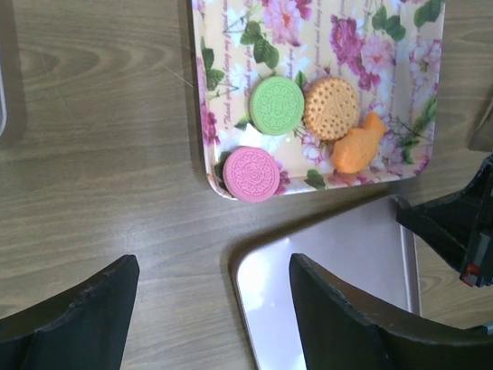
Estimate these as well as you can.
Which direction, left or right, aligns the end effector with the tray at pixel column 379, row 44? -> right
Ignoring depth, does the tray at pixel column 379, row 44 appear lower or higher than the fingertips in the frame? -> higher
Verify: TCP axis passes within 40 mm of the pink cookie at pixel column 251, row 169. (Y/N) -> N
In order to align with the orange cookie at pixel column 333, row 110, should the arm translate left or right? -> right
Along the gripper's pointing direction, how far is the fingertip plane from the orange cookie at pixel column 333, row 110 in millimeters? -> 165 mm
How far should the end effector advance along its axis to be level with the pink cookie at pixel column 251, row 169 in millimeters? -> 122 mm
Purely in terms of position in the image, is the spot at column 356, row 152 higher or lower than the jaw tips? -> higher
